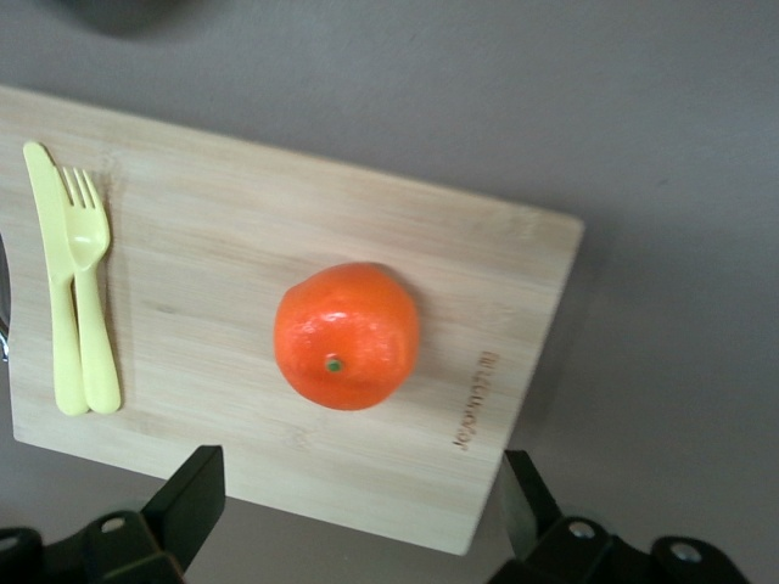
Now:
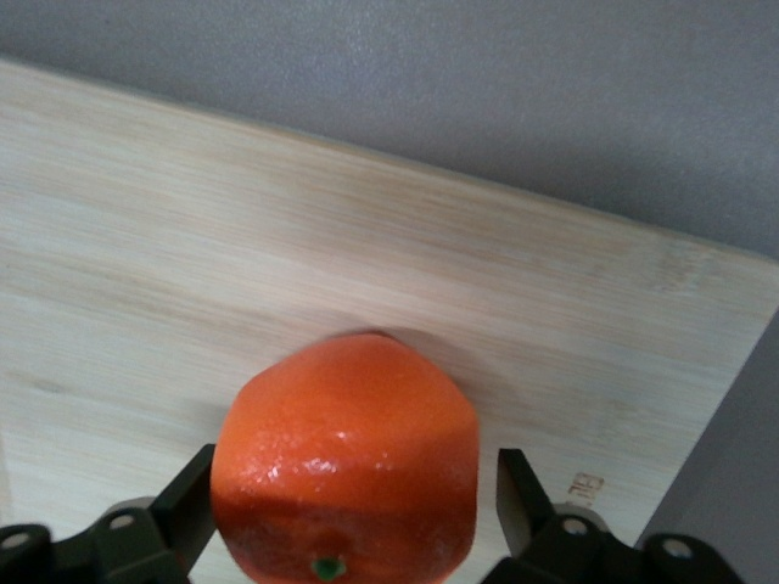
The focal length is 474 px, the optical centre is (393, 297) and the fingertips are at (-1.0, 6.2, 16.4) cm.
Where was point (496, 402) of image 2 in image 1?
[430, 306]
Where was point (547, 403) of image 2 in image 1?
[459, 306]
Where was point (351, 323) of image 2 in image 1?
[344, 260]
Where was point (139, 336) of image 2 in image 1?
[223, 274]
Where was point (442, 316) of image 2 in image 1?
[395, 255]
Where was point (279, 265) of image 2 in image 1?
[305, 229]
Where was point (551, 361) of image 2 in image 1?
[459, 280]
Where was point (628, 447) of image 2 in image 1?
[508, 332]
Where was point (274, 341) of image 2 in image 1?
[300, 273]
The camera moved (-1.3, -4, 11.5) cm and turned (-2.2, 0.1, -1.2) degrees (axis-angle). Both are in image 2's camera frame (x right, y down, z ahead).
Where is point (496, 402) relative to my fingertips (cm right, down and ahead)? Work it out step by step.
In image 1: (430, 306)
Lens distortion: small
With the camera's turn undone = (430, 306) rotated by (2.2, -0.1, 1.2) degrees = (429, 289)
Parallax in y = 289 − 402 = -113 px
Pixels from centre = 289 − 297 = -8 px
Depth = (focal length × move down − pixels from centre × move ahead) / parallax = (474 × (-4) − (-8) × 11.5) / (-113) = (-1896 − (-92)) / (-113) = -1804 / (-113) = 16.0 cm
Right of the camera = (x − centre x) × depth / focal length = (496 − 393) × 16.0 / 474 = 3.5 cm
Down from the camera = (y − centre y) × depth / focal length = (402 − 297) × 16.0 / 474 = 3.5 cm
Offset = (right, down, depth) − fingertips = (3.5, 3.5, 16.0) − (-1.0, 6.2, 16.4) = (4.5, -2.7, -0.4) cm
Between the fingers? no
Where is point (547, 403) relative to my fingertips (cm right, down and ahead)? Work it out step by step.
In image 1: (459, 306)
Lens distortion: small
With the camera's turn undone = (459, 306) rotated by (2.2, -0.1, 1.2) degrees = (458, 289)
Parallax in y = 289 − 403 = -114 px
Pixels from centre = 289 − 297 = -8 px
Depth = (focal length × move down − pixels from centre × move ahead) / parallax = (474 × (-4) − (-8) × 11.5) / (-114) = (-1896 − (-92)) / (-114) = -1804 / (-114) = 15.8 cm
Right of the camera = (x − centre x) × depth / focal length = (547 − 393) × 15.8 / 474 = 5.1 cm
Down from the camera = (y − centre y) × depth / focal length = (403 − 297) × 15.8 / 474 = 3.5 cm
Offset = (right, down, depth) − fingertips = (5.1, 3.5, 15.8) − (-1.0, 6.2, 16.4) = (6.1, -2.7, -0.6) cm
Between the fingers? no
